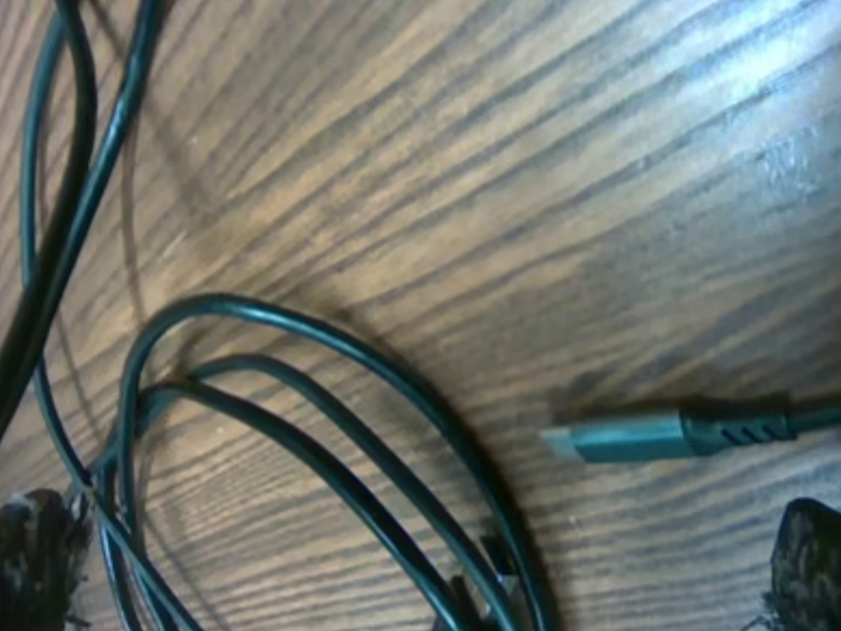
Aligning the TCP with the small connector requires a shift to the right.
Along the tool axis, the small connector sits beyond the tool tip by 2 centimeters.
